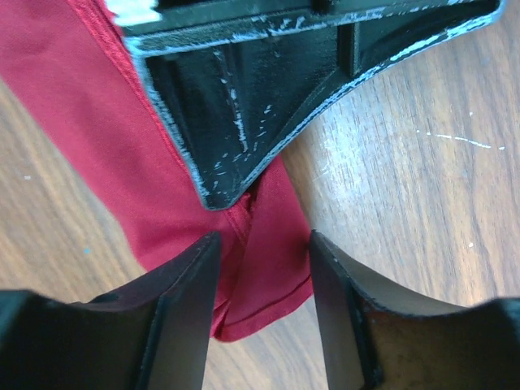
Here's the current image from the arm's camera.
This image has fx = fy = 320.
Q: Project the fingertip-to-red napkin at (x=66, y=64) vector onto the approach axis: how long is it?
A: 4.2 centimetres
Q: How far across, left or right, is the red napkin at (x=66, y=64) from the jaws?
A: 8.0 centimetres to the left
